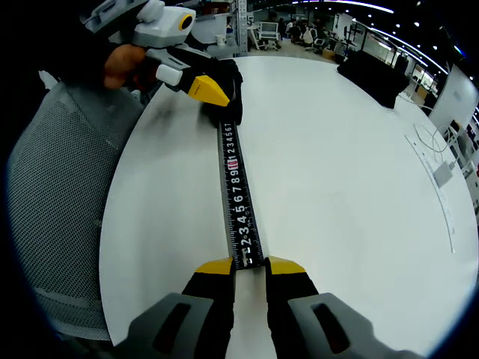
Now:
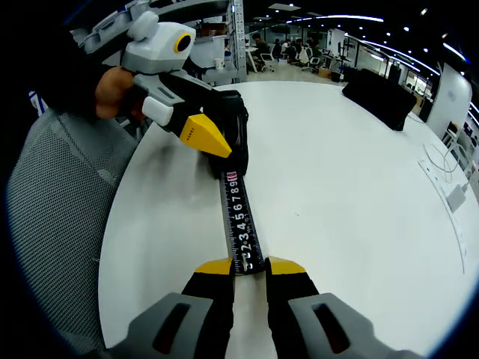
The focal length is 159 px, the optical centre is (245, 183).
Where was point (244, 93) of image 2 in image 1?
[242, 64]
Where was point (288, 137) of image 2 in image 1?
[280, 101]
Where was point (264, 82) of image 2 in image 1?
[264, 57]
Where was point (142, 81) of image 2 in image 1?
[155, 53]
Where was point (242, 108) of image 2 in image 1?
[236, 72]
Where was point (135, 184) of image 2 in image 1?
[141, 140]
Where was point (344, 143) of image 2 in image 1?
[332, 110]
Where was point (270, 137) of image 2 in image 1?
[264, 101]
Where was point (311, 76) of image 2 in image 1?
[314, 56]
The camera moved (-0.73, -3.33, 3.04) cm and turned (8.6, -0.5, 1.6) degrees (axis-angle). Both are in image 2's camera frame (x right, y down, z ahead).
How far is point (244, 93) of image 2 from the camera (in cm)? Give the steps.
Same point in image 1: (242, 64)
Lens distortion: too large to triangulate
Depth ≈ 37.5 cm
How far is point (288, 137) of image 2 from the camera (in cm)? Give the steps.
Same point in image 1: (280, 101)
Lens distortion: too large to triangulate
Depth ≈ 23.0 cm
